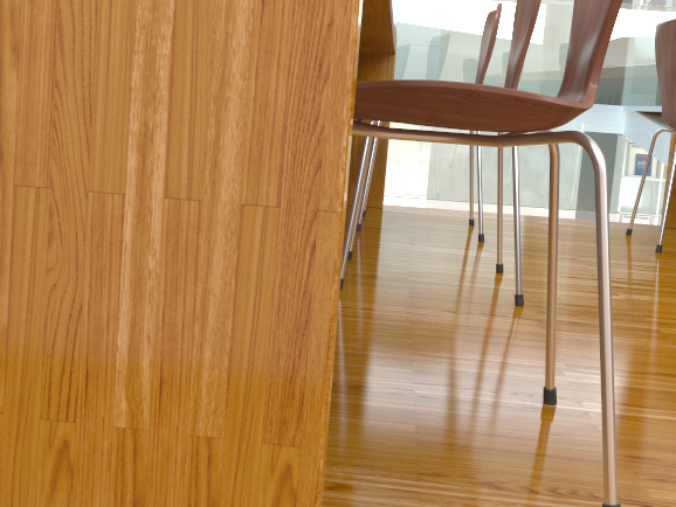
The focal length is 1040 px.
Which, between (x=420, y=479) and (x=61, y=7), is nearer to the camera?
(x=61, y=7)

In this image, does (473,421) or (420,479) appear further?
(473,421)

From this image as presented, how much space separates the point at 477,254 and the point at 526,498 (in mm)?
1757

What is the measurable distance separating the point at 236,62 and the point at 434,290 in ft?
5.23

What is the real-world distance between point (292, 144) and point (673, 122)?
285 centimetres

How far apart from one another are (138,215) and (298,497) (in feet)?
0.67

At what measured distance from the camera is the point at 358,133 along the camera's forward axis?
1096 millimetres

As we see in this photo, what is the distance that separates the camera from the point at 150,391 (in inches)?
25.9

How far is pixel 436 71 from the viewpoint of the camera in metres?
3.84

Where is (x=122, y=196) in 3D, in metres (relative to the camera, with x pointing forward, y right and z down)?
(0.64, -0.13, -0.04)

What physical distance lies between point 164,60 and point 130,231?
11 centimetres

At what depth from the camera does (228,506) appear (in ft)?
2.18

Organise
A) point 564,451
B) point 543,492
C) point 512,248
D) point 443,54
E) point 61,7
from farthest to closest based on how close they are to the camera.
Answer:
1. point 443,54
2. point 512,248
3. point 564,451
4. point 543,492
5. point 61,7

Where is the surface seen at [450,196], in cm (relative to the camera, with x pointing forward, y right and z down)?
(391, 42, -21)

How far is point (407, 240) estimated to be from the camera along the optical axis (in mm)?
2956

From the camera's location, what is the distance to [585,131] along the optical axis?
3885 millimetres

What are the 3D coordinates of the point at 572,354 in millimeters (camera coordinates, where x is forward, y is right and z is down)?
(1702, 376, 162)

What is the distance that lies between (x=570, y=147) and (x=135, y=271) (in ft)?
11.2

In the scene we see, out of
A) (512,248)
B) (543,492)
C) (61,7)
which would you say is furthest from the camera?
(512,248)

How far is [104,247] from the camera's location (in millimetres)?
646

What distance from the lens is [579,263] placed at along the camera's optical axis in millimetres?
2763

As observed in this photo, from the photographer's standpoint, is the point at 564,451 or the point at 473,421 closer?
the point at 564,451

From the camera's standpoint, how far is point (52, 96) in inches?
25.0
